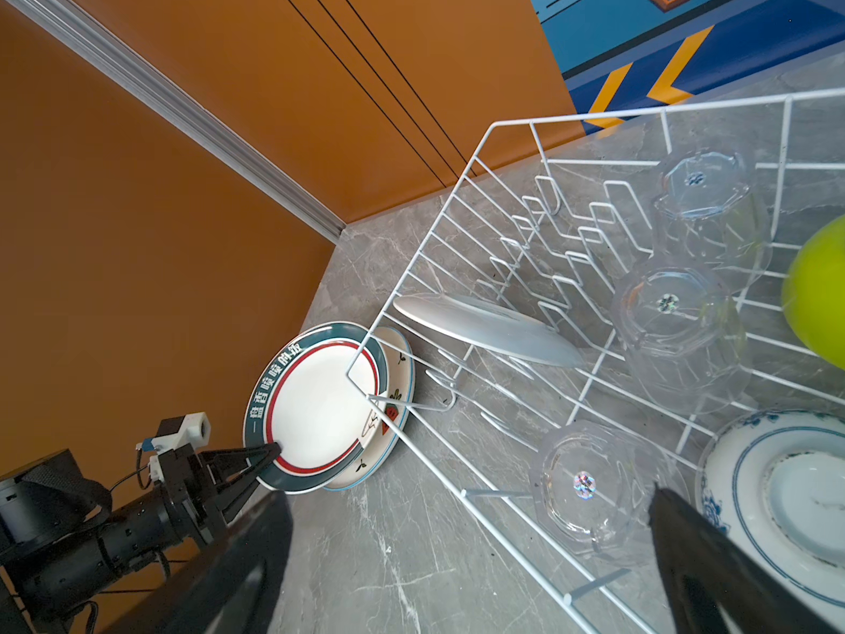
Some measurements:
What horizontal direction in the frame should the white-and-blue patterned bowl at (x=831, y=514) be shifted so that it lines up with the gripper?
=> Left.
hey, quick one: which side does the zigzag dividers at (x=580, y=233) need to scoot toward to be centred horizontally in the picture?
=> Left.
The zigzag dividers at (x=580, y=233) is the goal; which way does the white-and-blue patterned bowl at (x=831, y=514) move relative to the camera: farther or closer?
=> Farther.
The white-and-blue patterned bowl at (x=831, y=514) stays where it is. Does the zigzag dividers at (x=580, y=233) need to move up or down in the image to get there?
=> Down.
